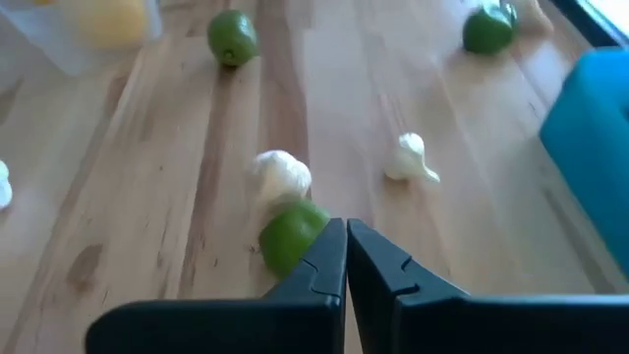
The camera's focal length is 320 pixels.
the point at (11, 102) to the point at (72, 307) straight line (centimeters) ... 22.4
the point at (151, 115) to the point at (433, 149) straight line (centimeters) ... 25.0
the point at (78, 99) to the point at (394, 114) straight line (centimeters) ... 29.6
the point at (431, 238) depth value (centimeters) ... 22.3
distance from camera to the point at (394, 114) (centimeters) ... 28.9
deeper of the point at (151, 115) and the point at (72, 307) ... point at (151, 115)
